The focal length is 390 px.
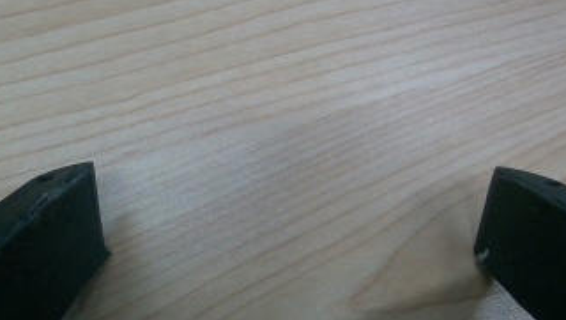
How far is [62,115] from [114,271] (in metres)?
0.049

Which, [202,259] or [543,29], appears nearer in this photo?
[202,259]

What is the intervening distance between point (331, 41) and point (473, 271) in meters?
0.078

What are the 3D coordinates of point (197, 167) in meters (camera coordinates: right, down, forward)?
(-0.023, 0.002, 0.103)

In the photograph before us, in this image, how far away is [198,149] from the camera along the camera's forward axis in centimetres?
10.6

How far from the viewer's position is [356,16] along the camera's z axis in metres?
0.132

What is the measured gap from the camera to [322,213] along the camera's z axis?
0.329 feet

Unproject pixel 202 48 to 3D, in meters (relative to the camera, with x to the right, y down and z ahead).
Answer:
(-0.026, -0.035, 0.121)

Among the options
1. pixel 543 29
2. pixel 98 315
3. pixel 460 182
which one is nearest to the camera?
pixel 98 315

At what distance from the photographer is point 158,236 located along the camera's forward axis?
0.094 meters

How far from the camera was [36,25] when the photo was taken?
0.396ft

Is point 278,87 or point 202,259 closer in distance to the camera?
point 202,259

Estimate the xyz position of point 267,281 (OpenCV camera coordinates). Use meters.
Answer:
(-0.004, 0.029, 0.092)

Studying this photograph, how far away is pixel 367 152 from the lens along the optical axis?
10.9 centimetres

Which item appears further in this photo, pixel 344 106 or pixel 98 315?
pixel 344 106

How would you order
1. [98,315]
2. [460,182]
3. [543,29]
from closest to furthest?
[98,315]
[460,182]
[543,29]

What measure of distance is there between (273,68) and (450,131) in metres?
0.055

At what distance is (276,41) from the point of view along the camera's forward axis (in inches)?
4.92

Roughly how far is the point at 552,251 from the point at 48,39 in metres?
0.143

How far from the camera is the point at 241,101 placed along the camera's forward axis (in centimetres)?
11.4

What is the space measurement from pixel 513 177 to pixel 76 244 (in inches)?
3.39

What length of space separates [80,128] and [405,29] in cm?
10.7

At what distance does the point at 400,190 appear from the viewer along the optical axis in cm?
10.5
